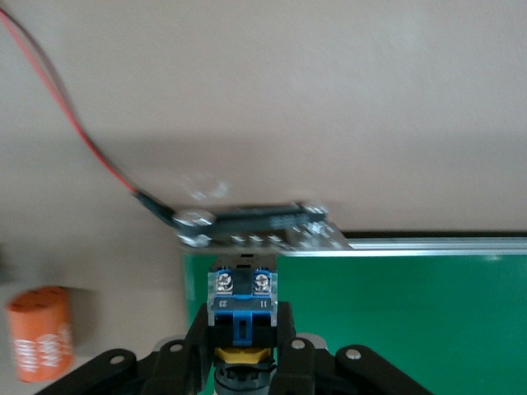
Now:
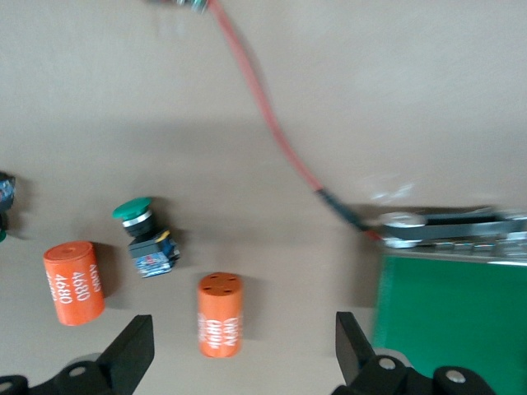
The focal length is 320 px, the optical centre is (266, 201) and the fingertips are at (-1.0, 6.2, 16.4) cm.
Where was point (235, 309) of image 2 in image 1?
[52, 325]
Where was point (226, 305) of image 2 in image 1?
[38, 321]
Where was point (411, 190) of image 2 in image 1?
[228, 189]
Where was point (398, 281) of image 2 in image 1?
[197, 279]
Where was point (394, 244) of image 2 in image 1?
[189, 243]
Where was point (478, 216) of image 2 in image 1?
[284, 210]
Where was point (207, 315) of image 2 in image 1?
[15, 335]
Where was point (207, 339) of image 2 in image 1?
[19, 362]
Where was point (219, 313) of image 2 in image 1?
[29, 331]
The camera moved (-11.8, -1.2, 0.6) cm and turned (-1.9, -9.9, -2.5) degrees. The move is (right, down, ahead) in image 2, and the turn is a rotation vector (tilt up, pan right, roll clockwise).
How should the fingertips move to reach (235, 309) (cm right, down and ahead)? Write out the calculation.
Same point in image 1: (52, 325)
Lens distortion: small
With the camera's turn undone = (52, 325) rotated by (1.9, 9.9, 2.5) degrees = (122, 295)
Disparity in x = 122 − 235 = -113 px
Pixels from centre = 122 − 266 = -144 px
Depth = (focal length × move right − pixels from centre × move ahead) ÷ disparity = (320 × (-11.8) − (-144) × 0.6) ÷ (-113) = (-3776 − (-86.4)) ÷ (-113) = -3689.6 ÷ (-113) = 32.7 cm
Right of the camera = (x − centre x) × depth ÷ focal length = (235 − 266) × 32.7 ÷ 320 = -3.2 cm
Down from the camera = (y − centre y) × depth ÷ focal length = (309 − 201) × 32.7 ÷ 320 = 11.0 cm
Offset = (right, down, depth) − fingertips = (-3.2, 11.0, 32.7) − (-1.0, 6.2, 16.4) = (-2.2, 4.8, 16.3) cm
If I closed now, would that point be between the fingertips? no
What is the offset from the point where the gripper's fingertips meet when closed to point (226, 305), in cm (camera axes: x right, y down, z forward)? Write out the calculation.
Same point in image 1: (38, 321)
Lens distortion: small
With the camera's turn undone = (38, 321) rotated by (1.9, 9.9, 2.5) degrees = (111, 290)
Disparity in x = 111 − 226 = -115 px
Pixels from centre = 111 − 266 = -155 px
Depth = (focal length × move right − pixels from centre × move ahead) ÷ disparity = (320 × (-11.8) − (-155) × 0.6) ÷ (-115) = (-3776 − (-93)) ÷ (-115) = -3683 ÷ (-115) = 32.0 cm
Right of the camera = (x − centre x) × depth ÷ focal length = (226 − 266) × 32.0 ÷ 320 = -4.0 cm
Down from the camera = (y − centre y) × depth ÷ focal length = (305 − 201) × 32.0 ÷ 320 = 10.4 cm
Offset = (right, down, depth) − fingertips = (-4.0, 10.4, 32.0) − (-1.0, 6.2, 16.4) = (-3.0, 4.2, 15.6) cm
If I closed now, would that point be between the fingertips? no
